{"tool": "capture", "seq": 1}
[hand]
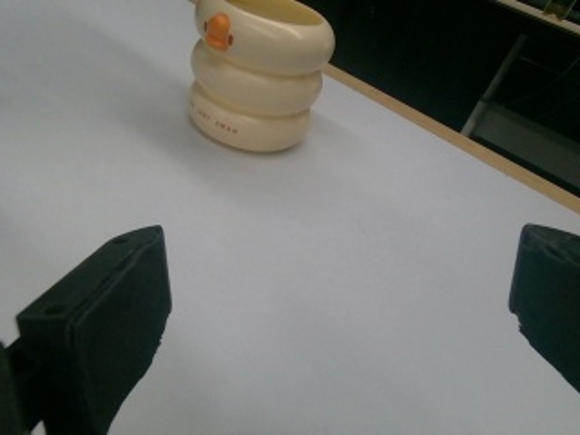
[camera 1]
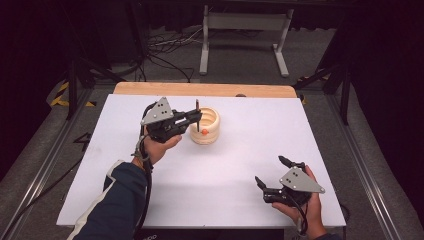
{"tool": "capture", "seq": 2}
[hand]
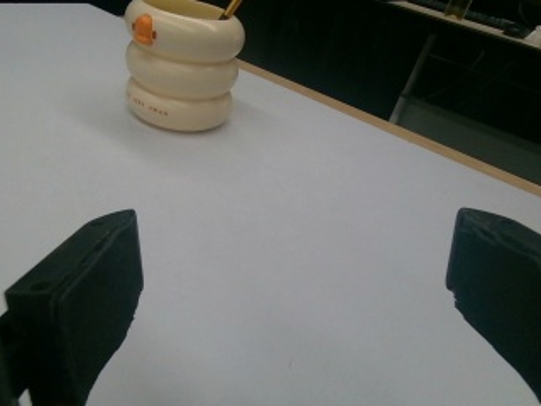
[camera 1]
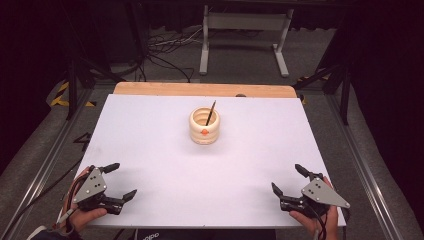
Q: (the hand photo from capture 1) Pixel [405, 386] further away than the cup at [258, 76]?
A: no
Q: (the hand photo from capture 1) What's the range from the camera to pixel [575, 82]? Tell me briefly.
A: From where the picture was taken, pixel [575, 82] is about 139.0 centimeters away.
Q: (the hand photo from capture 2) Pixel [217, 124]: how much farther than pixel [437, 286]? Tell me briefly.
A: The extra depth of pixel [217, 124] over pixel [437, 286] is 10.4 centimeters.
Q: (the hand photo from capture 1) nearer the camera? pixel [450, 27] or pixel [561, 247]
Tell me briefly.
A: Between pixel [450, 27] and pixel [561, 247], the one closer to the camera is pixel [561, 247].
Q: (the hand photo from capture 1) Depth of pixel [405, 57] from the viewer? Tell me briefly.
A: From where the picture was taken, pixel [405, 57] is about 164.1 centimeters away.
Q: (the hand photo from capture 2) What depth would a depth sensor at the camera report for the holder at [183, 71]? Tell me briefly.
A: The distance between the lens and the holder at [183, 71] is 30.3 centimeters.
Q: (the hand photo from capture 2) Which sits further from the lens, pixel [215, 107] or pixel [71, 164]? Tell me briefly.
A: Of the pair pixel [71, 164] and pixel [215, 107], the one farther out is pixel [215, 107].
